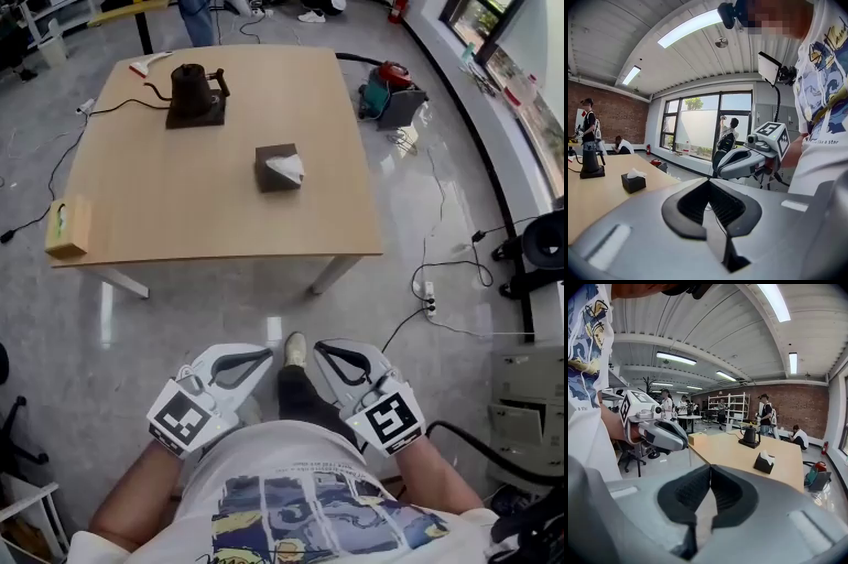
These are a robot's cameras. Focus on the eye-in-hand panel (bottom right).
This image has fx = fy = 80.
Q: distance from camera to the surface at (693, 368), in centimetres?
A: 328.4 cm
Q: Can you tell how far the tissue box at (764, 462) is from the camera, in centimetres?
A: 40.4 cm
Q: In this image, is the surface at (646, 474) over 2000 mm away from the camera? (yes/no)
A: No
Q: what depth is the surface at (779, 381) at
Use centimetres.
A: 259.7 cm
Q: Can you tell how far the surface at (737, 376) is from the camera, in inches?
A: 148.4 in
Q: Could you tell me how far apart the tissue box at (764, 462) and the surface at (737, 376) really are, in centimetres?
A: 446.4 cm
